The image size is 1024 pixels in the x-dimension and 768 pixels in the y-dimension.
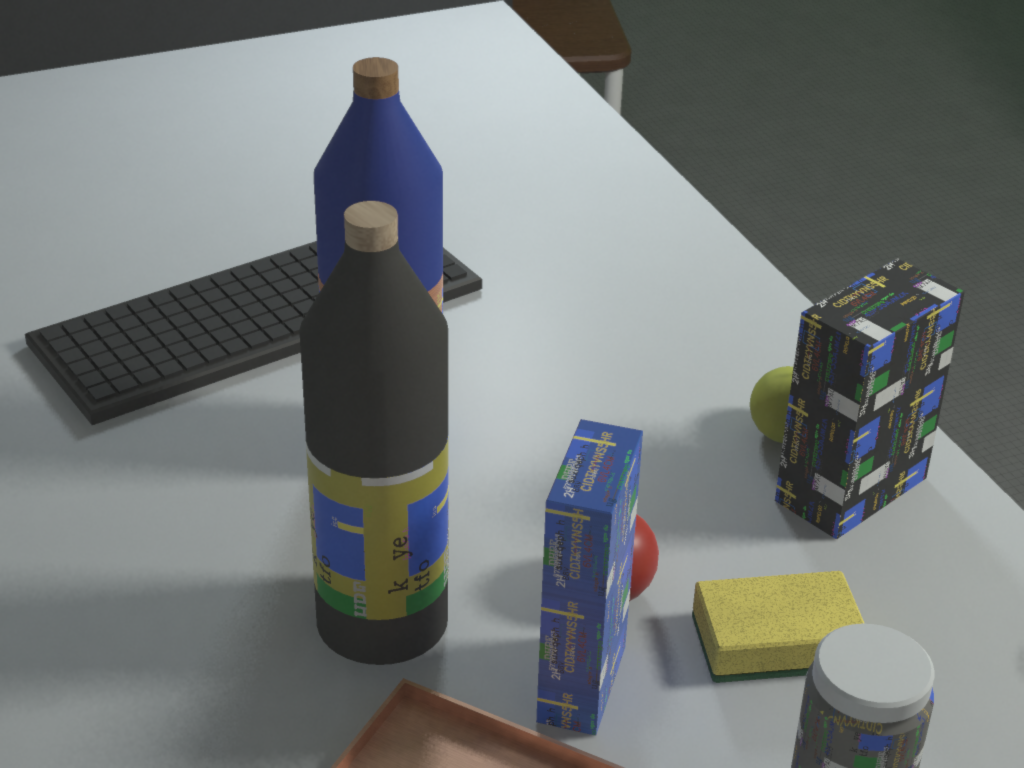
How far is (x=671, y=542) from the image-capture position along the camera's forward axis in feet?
4.071

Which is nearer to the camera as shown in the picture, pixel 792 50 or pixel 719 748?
pixel 719 748

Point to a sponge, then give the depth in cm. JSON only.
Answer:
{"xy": [769, 622], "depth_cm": 113.1}

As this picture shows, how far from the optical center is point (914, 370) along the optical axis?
121.0cm

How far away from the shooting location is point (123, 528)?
1240mm

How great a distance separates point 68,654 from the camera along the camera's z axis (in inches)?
44.77

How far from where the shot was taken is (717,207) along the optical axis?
334.0 cm

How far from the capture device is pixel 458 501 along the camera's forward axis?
127.3 centimetres

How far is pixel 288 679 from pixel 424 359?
0.250 m

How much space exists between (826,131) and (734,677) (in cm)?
262.7

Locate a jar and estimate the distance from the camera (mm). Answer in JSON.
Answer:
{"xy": [865, 701], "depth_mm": 920}

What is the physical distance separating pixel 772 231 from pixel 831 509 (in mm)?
2085

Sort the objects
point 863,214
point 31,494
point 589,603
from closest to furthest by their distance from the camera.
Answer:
point 589,603, point 31,494, point 863,214

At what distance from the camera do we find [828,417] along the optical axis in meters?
1.204

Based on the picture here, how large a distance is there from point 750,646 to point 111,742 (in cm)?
40.3

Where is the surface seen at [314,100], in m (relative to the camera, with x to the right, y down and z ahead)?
(-0.202, -0.290, 1.789)

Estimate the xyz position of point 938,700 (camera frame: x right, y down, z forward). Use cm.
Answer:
(27.3, 20.3, 112.1)

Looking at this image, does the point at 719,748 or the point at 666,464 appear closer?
the point at 719,748

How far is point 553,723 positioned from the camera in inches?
43.03
